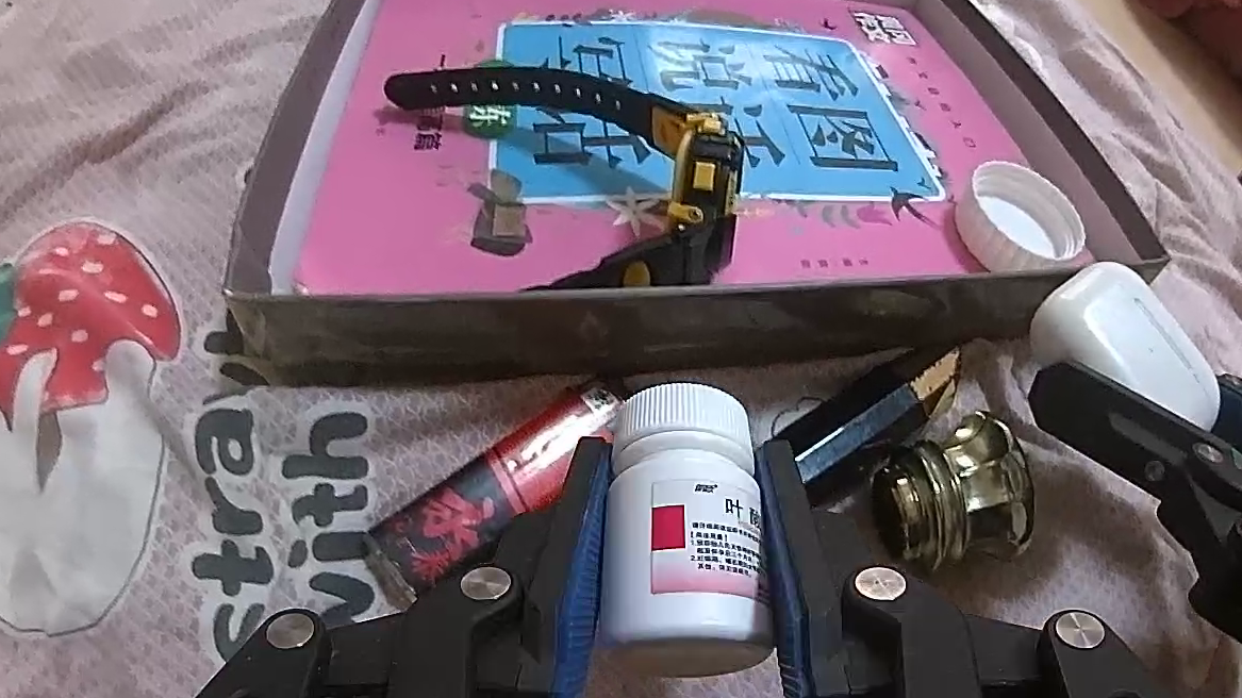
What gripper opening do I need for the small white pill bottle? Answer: roughly 2.4cm
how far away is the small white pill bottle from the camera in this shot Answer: roughly 8.5cm
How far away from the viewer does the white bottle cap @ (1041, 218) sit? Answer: roughly 23.4cm
